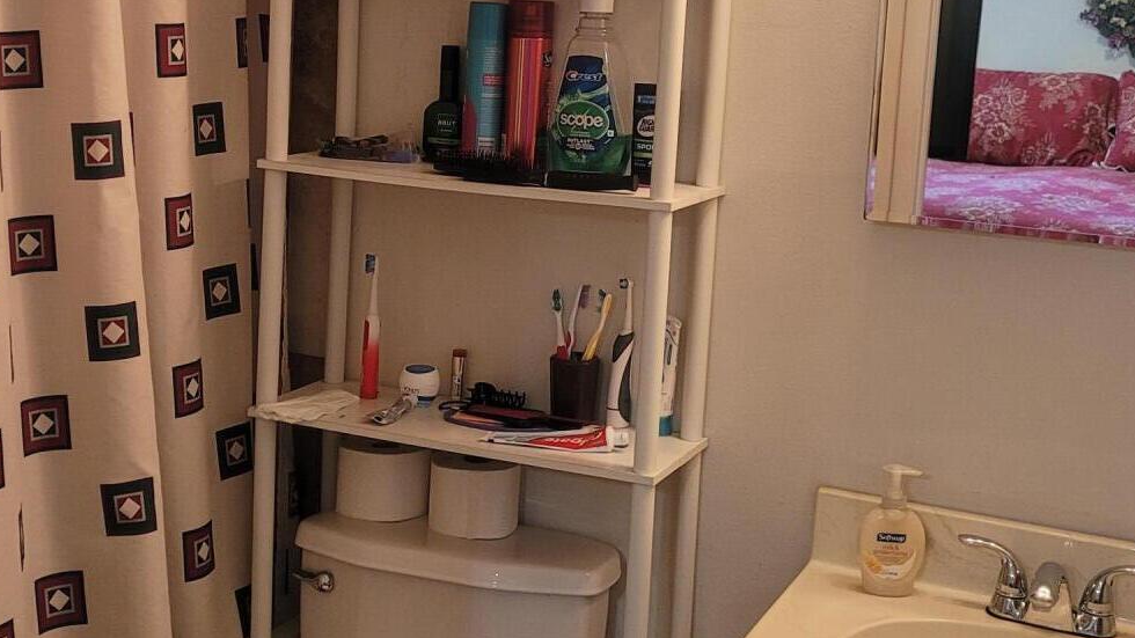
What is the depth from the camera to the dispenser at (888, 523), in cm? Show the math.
Opposite edges: (896, 463), (891, 598)
Real size across the line of sight ~ 17.2 cm
Size in pixels = sqrt((896 - 891)**2 + (598 - 463)**2) = 135 px
Focal length ~ 1740 px
Distance = focal length * real size / size in pixels = 1740 * 17.2 / 135 = 221.7 cm
